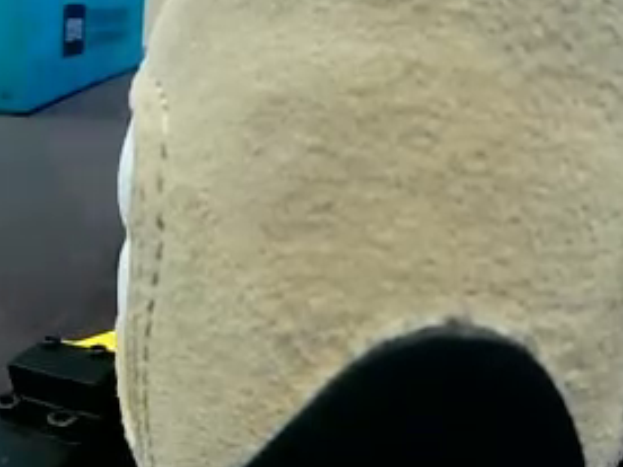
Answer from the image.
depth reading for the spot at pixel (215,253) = 1.9 in
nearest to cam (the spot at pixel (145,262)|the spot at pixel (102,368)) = the spot at pixel (145,262)
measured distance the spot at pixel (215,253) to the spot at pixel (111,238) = 7.1 in
